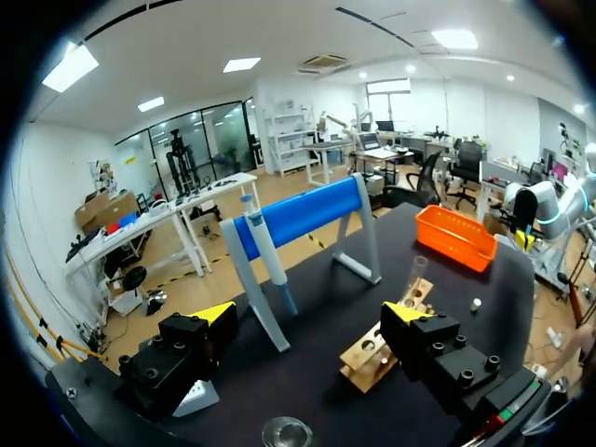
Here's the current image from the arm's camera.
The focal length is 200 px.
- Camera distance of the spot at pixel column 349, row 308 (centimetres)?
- Its depth is about 43.5 cm.
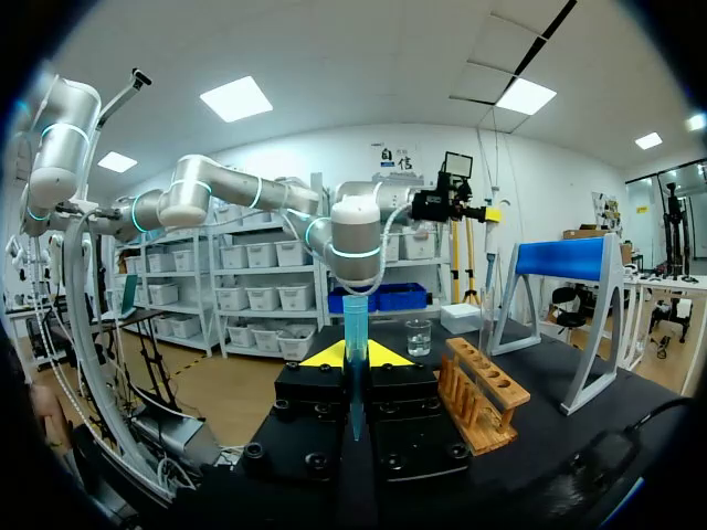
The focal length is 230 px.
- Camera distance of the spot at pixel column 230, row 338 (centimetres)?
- Its depth is about 234.3 cm.
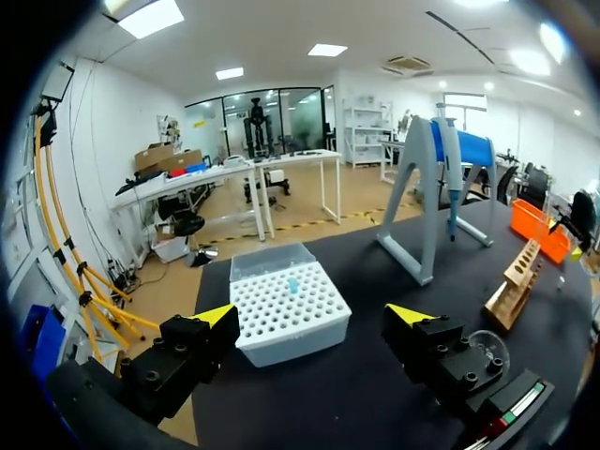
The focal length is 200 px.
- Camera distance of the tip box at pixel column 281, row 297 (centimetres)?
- Its depth is about 22.6 cm.
